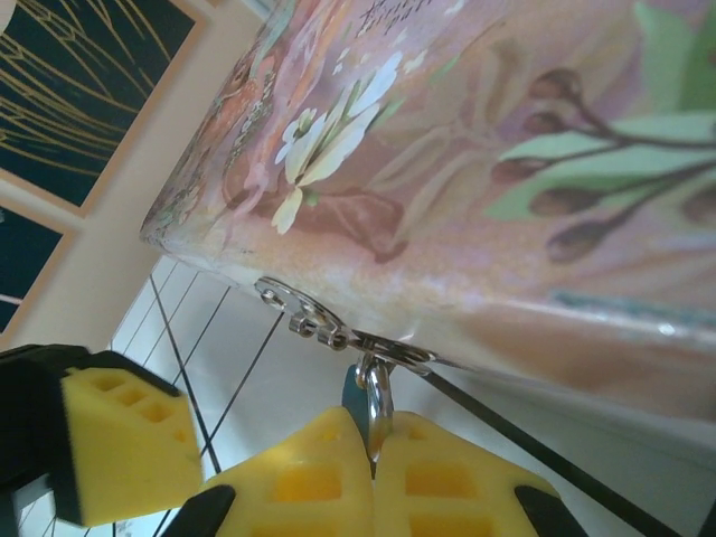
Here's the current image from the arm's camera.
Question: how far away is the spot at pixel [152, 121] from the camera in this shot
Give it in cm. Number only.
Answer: 61.8

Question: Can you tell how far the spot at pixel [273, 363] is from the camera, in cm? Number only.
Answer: 23.1

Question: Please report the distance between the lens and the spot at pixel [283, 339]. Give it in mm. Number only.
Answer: 235

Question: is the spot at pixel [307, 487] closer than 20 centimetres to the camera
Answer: Yep

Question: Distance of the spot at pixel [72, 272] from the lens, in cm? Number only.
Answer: 60.8

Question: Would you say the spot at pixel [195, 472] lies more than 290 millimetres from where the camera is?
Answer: Nope

